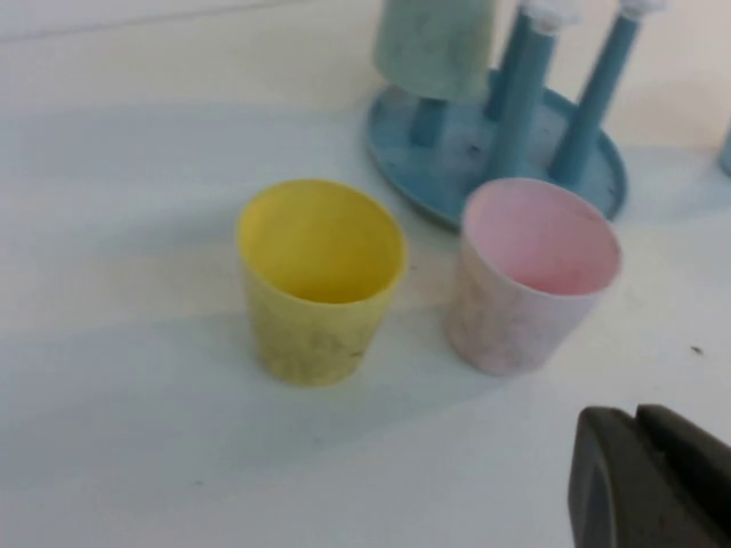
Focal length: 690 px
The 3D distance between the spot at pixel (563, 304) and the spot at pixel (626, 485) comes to 262 mm.
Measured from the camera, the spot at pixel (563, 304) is 339 mm away.
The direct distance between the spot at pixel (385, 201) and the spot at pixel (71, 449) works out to 252 mm.
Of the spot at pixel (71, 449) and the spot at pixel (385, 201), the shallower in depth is the spot at pixel (71, 449).
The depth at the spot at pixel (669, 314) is 448 mm.
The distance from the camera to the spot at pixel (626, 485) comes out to 86 mm.
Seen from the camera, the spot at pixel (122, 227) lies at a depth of 423 mm.
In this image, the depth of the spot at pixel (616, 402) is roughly 397 mm.
